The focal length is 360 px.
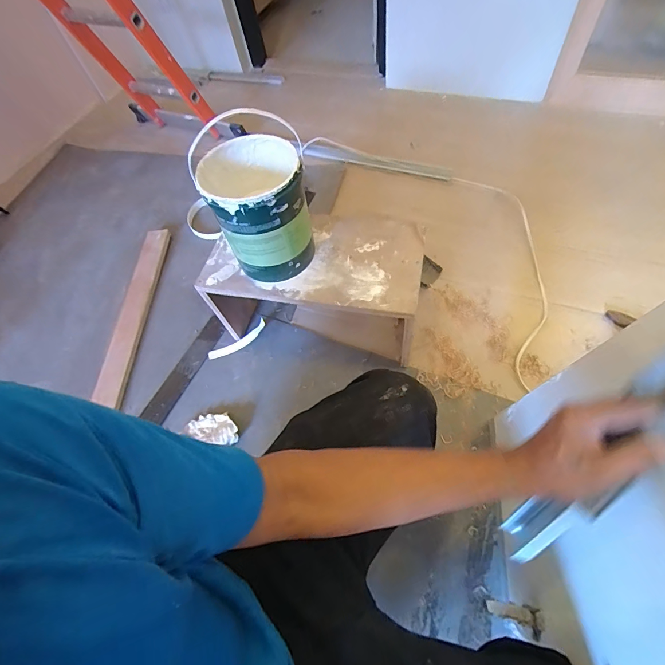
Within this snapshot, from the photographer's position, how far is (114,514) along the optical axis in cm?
20.8

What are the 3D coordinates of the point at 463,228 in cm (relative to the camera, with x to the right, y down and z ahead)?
(39.6, -31.6, 107.6)

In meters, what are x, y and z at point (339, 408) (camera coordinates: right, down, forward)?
(0.011, 0.107, 0.530)

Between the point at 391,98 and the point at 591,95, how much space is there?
68.4 centimetres

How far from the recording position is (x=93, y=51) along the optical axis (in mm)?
1118

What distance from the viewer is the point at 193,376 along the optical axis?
902mm

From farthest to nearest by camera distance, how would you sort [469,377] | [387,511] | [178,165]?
[178,165]
[469,377]
[387,511]

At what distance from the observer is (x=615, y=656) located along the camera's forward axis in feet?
1.25

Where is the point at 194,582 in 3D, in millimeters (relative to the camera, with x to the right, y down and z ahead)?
(-102, 184, 282)

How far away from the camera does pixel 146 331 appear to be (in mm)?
980

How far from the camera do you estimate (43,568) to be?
0.17 meters

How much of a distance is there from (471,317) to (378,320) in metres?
0.23

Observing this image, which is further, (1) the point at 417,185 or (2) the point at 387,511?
(1) the point at 417,185

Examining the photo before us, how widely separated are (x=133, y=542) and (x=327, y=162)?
1178mm

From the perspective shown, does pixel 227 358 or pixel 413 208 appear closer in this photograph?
pixel 227 358

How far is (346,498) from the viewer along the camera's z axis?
37.7 cm

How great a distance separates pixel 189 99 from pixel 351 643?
144.4 cm

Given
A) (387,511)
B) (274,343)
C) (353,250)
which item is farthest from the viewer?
(274,343)

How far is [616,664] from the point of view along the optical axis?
0.38m

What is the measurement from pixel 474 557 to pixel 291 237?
0.67 metres

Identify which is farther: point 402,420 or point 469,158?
point 469,158

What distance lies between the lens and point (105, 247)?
110.2 cm

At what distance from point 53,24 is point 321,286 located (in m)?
1.14
